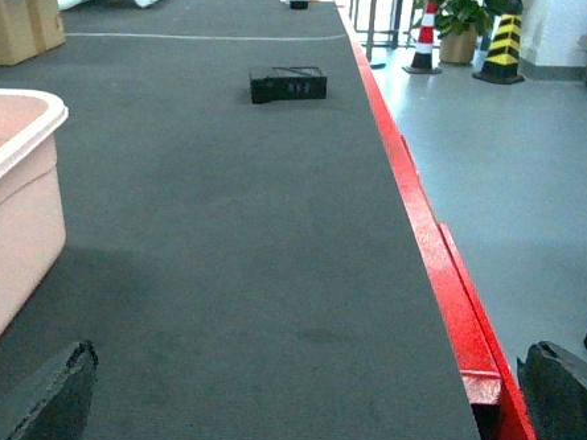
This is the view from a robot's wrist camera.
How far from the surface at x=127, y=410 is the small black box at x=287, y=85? 71.7 cm.
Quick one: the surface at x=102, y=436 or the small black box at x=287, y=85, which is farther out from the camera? The small black box at x=287, y=85.
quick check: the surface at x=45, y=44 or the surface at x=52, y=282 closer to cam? The surface at x=52, y=282.
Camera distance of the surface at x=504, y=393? 38.2 cm.
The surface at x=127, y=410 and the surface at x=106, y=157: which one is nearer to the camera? The surface at x=127, y=410.
